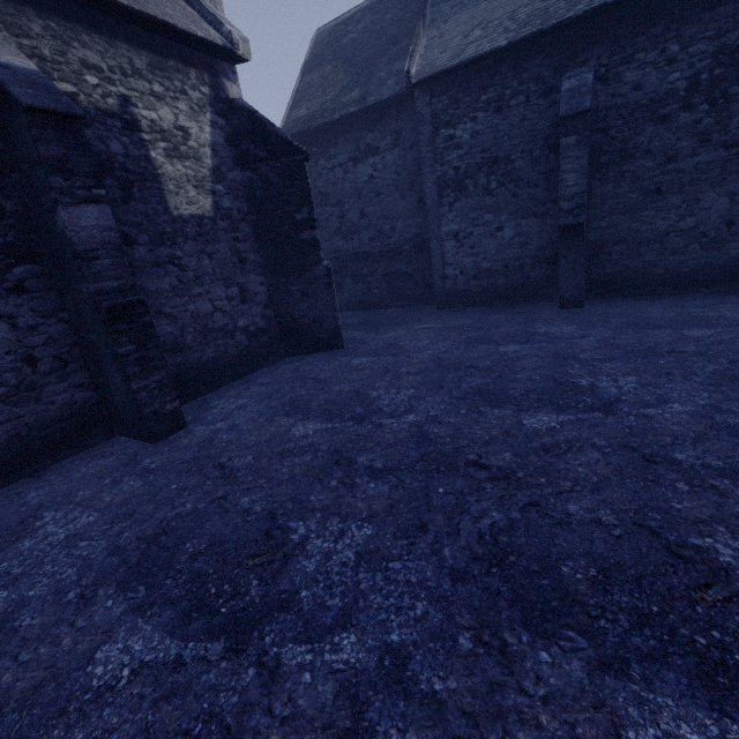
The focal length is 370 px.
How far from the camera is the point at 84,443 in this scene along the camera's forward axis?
621 centimetres

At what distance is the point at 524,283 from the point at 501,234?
169 centimetres

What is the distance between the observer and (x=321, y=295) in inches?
380

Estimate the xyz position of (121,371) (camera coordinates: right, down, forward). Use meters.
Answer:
(-3.82, 0.03, 5.70)

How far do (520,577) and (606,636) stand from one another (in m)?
0.58

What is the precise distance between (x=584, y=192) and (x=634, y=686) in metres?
10.5

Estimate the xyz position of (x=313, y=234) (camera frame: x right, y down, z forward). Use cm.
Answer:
(-139, -335, 920)

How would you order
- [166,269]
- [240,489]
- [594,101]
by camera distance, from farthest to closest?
[594,101]
[166,269]
[240,489]

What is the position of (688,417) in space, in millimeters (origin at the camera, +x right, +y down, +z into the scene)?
(3736, 561, 4324)

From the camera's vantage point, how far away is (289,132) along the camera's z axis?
14219 millimetres

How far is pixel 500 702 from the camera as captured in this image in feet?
6.59

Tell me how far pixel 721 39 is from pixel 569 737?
42.3 feet

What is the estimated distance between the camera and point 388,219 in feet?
46.0

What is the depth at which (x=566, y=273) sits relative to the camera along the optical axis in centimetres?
1009

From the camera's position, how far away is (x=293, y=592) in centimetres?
288

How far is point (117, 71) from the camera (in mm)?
6465

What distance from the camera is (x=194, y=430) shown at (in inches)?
249

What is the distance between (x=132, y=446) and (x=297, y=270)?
547cm

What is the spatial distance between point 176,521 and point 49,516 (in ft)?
6.08

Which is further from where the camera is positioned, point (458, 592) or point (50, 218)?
point (50, 218)

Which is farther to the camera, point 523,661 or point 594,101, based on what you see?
point 594,101

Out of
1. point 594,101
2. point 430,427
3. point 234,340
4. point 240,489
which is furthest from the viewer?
point 594,101

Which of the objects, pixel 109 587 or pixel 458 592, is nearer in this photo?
pixel 458 592
